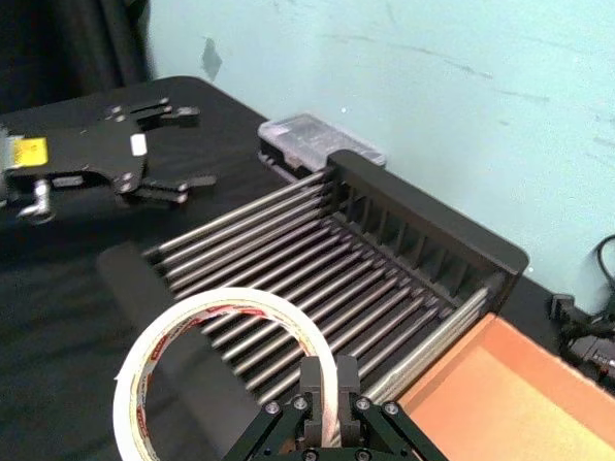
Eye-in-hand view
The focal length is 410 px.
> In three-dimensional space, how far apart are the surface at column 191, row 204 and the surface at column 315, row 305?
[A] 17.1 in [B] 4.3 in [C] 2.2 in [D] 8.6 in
[D]
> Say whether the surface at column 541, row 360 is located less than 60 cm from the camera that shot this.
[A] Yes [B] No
[A]
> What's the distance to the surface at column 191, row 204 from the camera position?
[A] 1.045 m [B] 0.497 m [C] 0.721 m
[B]
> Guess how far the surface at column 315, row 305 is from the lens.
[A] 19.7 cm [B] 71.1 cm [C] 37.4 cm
[C]
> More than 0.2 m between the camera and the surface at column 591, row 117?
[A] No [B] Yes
[B]
